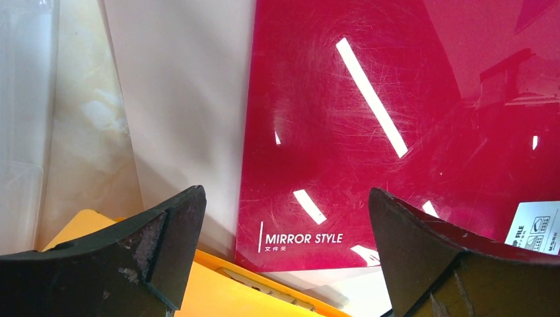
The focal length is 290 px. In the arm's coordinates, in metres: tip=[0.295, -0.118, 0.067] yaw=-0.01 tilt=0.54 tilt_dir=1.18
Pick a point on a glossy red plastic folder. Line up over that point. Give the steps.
Glossy red plastic folder: at (405, 87)
Spot straight below the gripper: (274, 173)
Offset right in the image ≈ 0.084 m
Offset up in the image ≈ 0.050 m
Image right, in the arm's axes = (cos(yaw), sin(yaw)) = (cos(-0.01), sin(-0.01)) = (1.000, -0.010)
Image up, in the arm's axes = (-sin(yaw), cos(yaw)) = (0.010, 1.000)
Move = offset right × image right + offset up × image up = 0.084 × (1.000, -0.010) + 0.050 × (0.010, 1.000) = (0.085, 0.049) m
New position = tip + move = (0.295, -0.118) + (0.085, 0.049) = (0.380, -0.069) m
Length of the move = √(0.085² + 0.049²) = 0.098 m
Already lined up (within 0.02 m)? 0.098 ≥ 0.02, so no
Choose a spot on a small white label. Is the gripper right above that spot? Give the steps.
Small white label: at (535, 224)
Spot straight below the gripper: (274, 173)
Offset right in the image ≈ 0.229 m
Offset up in the image ≈ -0.069 m
Image right, in the arm's axes = (cos(yaw), sin(yaw)) = (cos(-0.01), sin(-0.01)) = (1.000, -0.010)
Image up, in the arm's axes = (-sin(yaw), cos(yaw)) = (0.010, 1.000)
Move = offset right × image right + offset up × image up = 0.229 × (1.000, -0.010) + (-0.069) × (0.010, 1.000) = (0.228, -0.071) m
New position = tip + move = (0.295, -0.118) + (0.228, -0.071) = (0.523, -0.189) m
Length of the move = √(0.228² + (-0.071)²) = 0.239 m
Lined up (within 0.02 m)? 0.239 ≥ 0.02, so no
